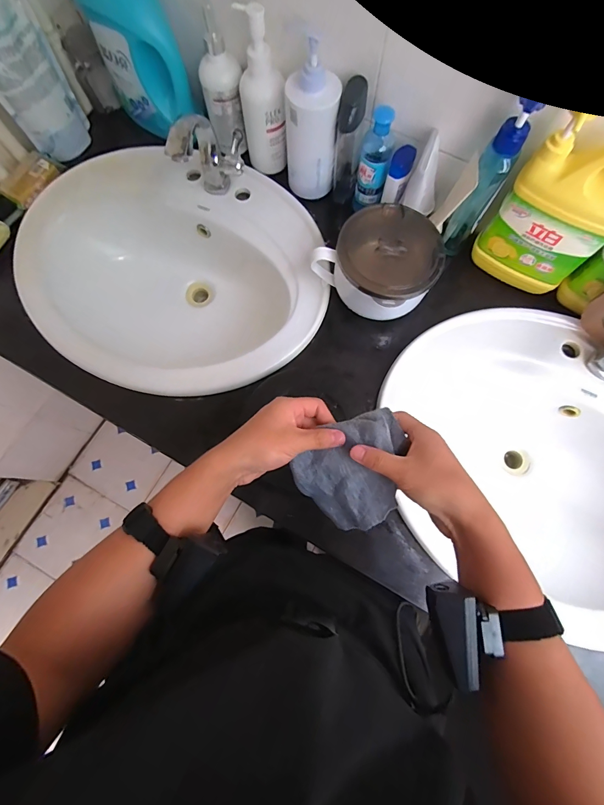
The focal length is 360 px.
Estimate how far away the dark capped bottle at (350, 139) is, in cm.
58.3
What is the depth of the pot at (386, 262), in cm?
55.7
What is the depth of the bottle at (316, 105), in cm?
56.0
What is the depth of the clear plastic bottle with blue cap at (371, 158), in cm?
57.0
